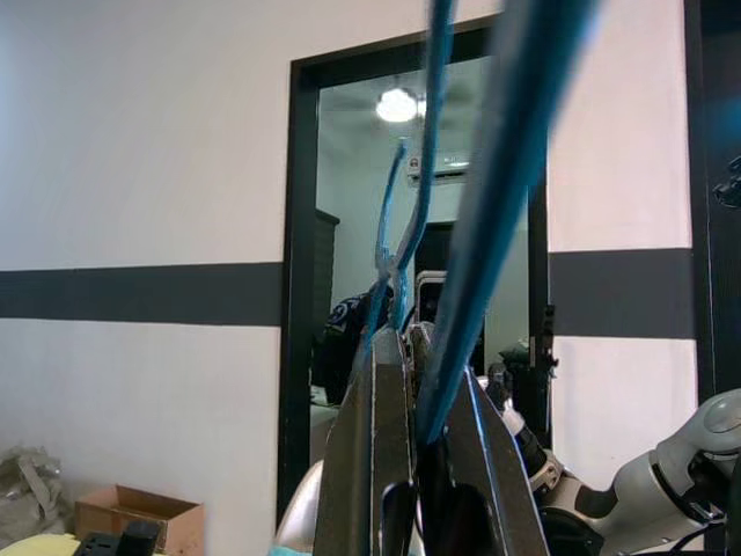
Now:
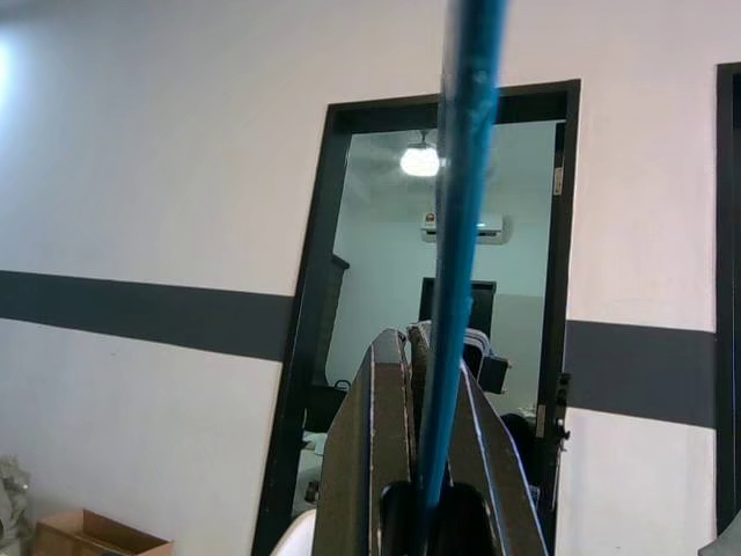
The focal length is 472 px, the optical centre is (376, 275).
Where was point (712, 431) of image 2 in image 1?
[692, 341]
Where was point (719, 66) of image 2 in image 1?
out of view
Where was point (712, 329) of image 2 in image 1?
[688, 245]
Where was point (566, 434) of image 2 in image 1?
[555, 362]
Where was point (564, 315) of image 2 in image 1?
[546, 249]
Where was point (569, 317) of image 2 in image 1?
[550, 250]
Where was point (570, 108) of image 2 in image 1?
hidden
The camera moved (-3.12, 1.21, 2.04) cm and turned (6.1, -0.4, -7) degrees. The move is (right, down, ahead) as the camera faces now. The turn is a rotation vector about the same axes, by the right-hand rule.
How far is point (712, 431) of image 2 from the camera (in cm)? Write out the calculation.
Match in image 1: (692, 341)
Lens distortion: small
With the camera's turn undone = (692, 341) rotated by (-6.1, 0.4, 7) degrees = (691, 433)
Shift in x = 691 - 712 = -21 px
Pixels from centre = 691 - 376 = 315 px
Depth = (focal length * move right - pixels from centre * move ahead) / shift = (472 * (-3.12) - 315 * 2.04) / (-21) = (-1472.64 - 642.6) / (-21) = -2115.24 / (-21) = 100.7 cm
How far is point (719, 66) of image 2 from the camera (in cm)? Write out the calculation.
Match in image 1: out of view, so can't triangulate
Estimated depth: about 113.4 cm
